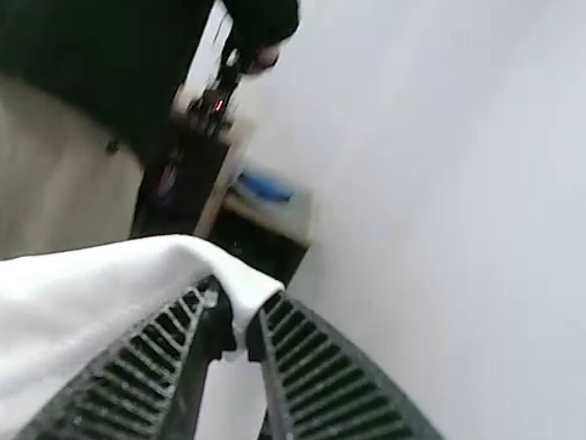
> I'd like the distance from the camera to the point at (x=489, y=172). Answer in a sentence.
In camera coordinates, the point at (x=489, y=172) has a depth of 1156 millimetres.
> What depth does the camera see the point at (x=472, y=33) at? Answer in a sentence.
The point at (x=472, y=33) lies at roughly 1269 millimetres from the camera.
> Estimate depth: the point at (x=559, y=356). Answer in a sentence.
The distance between the lens and the point at (x=559, y=356) is 848 millimetres.
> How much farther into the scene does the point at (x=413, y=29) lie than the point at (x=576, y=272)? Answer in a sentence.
The camera's distance to the point at (x=413, y=29) is greater than its distance to the point at (x=576, y=272) by 446 millimetres.
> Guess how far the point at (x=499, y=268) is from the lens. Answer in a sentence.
The distance from the camera to the point at (x=499, y=268) is 1040 millimetres.
